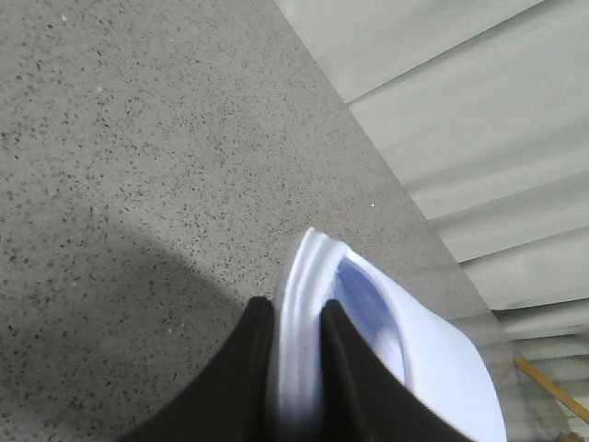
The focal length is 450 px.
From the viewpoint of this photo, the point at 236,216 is 34 cm away.
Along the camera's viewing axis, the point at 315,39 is 52 cm out.
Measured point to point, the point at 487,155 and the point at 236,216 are 43 cm apart.
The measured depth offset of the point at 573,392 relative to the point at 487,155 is 45 cm.
